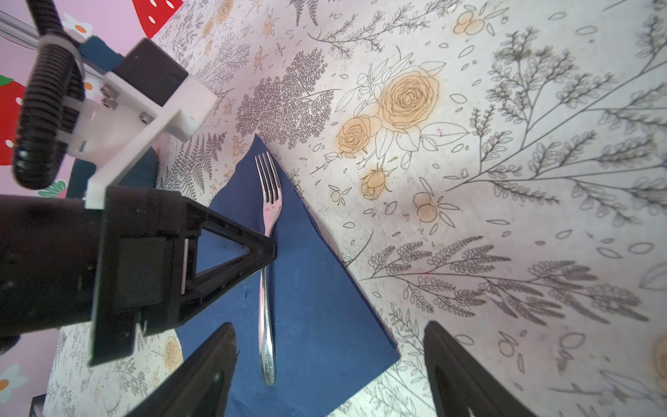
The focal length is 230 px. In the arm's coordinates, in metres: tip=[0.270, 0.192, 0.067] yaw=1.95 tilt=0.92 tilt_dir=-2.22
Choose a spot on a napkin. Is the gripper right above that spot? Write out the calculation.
Napkin: at (334, 345)
Spot straight below the gripper: (378, 317)
Gap right in the image ≈ -0.031 m
Gap up in the image ≈ -0.018 m
Image right, in the arm's axes = (cos(yaw), sin(yaw)) = (cos(1.95), sin(1.95)) = (-0.370, 0.929)
Image up, in the arm's axes = (-sin(yaw), cos(yaw)) = (-0.929, -0.370)
Move = gap right × image right + gap up × image up = -0.031 × (-0.370, 0.929) + (-0.018) × (-0.929, -0.370) = (0.028, -0.022) m
Target = tip + move = (0.270, 0.192) + (0.028, -0.022) = (0.298, 0.170) m
Distance to move = √(0.028² + (-0.022)²) = 0.036 m
Lined up (within 0.02 m)? 0.036 ≥ 0.02, so no
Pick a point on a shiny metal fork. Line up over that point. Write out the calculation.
Shiny metal fork: at (272, 190)
Spot straight below the gripper: (378, 317)
Gap right in the image ≈ -0.089 m
Gap up in the image ≈ 0.088 m
Image right, in the arm's axes = (cos(yaw), sin(yaw)) = (cos(1.95), sin(1.95)) = (-0.370, 0.929)
Image up, in the arm's axes = (-sin(yaw), cos(yaw)) = (-0.929, -0.370)
Move = gap right × image right + gap up × image up = -0.089 × (-0.370, 0.929) + 0.088 × (-0.929, -0.370) = (-0.049, -0.115) m
Target = tip + move = (0.270, 0.192) + (-0.049, -0.115) = (0.221, 0.077) m
Distance to move = √((-0.049)² + (-0.115)²) = 0.125 m
Lined up to begin with (within 0.02 m)? 0.125 ≥ 0.02, so no
